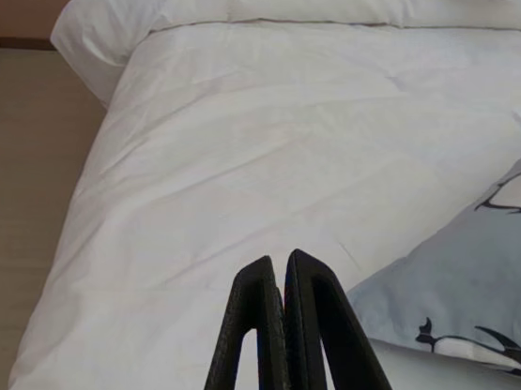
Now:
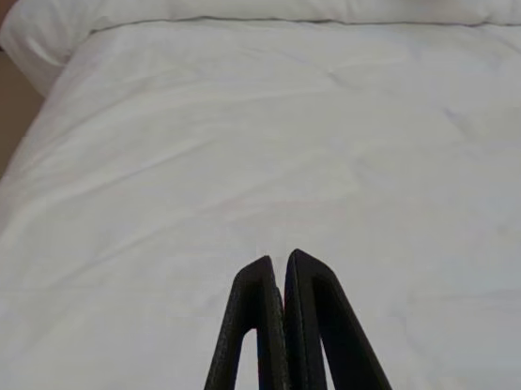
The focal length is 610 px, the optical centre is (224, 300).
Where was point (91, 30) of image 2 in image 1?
[150, 30]
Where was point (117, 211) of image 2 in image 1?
[208, 212]
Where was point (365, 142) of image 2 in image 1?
[438, 146]
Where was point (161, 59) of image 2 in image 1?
[225, 61]
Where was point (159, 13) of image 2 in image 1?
[217, 15]
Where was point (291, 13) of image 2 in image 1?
[346, 16]
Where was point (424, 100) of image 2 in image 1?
[489, 105]
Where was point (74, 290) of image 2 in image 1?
[179, 290]
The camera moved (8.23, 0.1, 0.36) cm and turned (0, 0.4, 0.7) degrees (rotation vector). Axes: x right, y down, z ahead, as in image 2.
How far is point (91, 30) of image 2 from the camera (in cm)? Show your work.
Match in image 1: (150, 30)
Lens distortion: small
Without the rotation = (150, 30) rotated by (0, -0.4, -0.7) degrees = (142, 31)
Disparity in x = 142 - 91 = 51 px
Pixels from centre = 142 - 224 = -82 px
Depth = (focal length · move right - pixels from centre · move ahead) / disparity = (610 · 8.23 - (-82) · 0.36) / 51 = (5020.3 - (-29.52)) / 51 = 5049.82 / 51 = 99.0 cm
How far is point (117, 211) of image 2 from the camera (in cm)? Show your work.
Match in image 1: (208, 212)
Lens distortion: small
Without the rotation = (208, 212) rotated by (0, -0.4, -0.7) degrees = (203, 212)
Disparity in x = 203 - 117 = 86 px
Pixels from centre = 203 - 224 = -21 px
Depth = (focal length · move right - pixels from centre · move ahead) / disparity = (610 · 8.23 - (-21) · 0.36) / 86 = (5020.3 - (-7.56)) / 86 = 5027.86 / 86 = 58.5 cm
